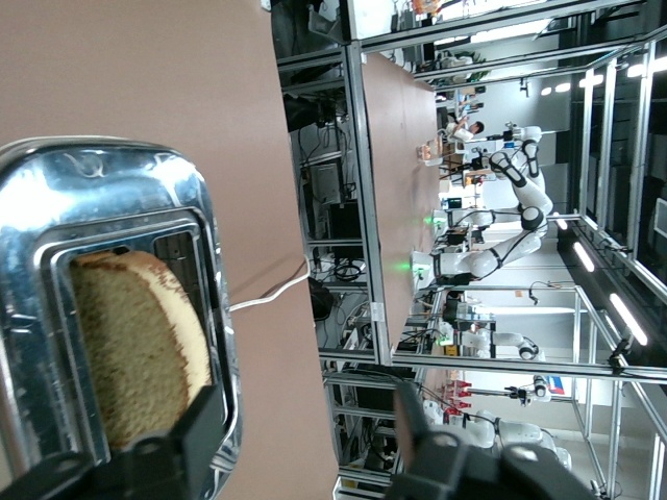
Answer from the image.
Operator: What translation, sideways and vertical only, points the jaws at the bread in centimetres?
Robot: 8.7 cm left, 0.8 cm up
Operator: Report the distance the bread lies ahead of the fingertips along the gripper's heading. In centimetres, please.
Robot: 3.5 cm
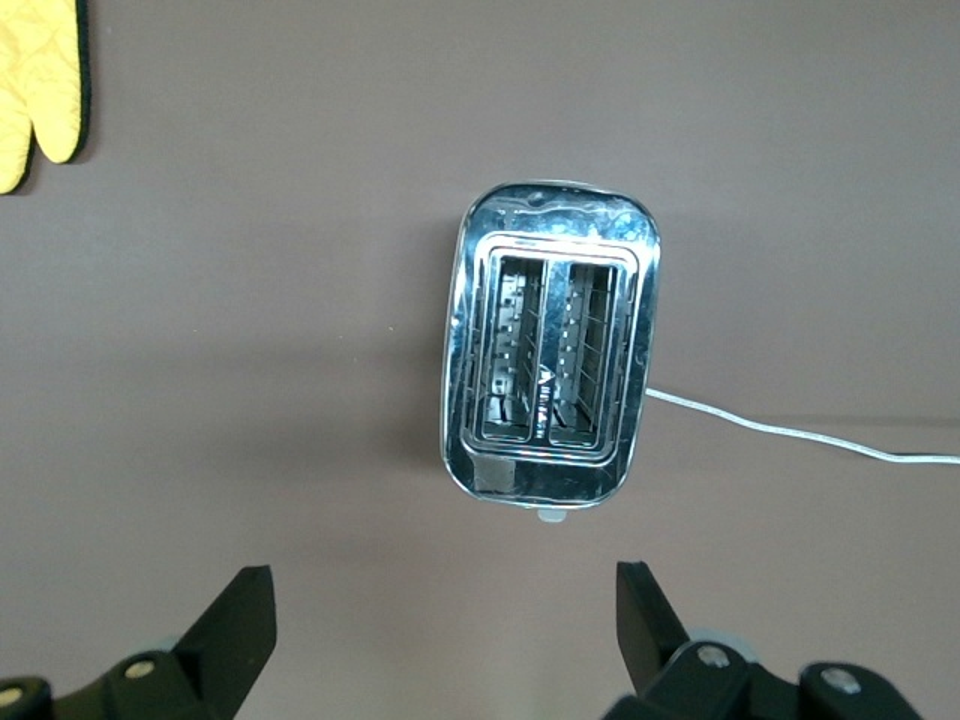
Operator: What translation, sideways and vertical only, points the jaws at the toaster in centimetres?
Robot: 6.3 cm right, 2.9 cm up
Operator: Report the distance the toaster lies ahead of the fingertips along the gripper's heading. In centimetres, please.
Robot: 27.5 cm
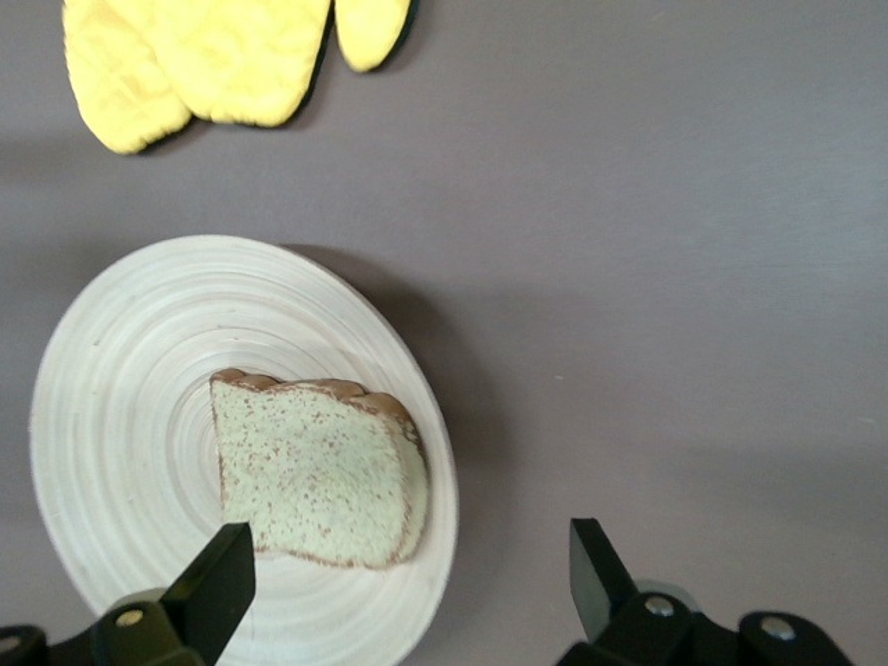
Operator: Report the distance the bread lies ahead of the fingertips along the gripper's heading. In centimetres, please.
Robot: 14.9 cm
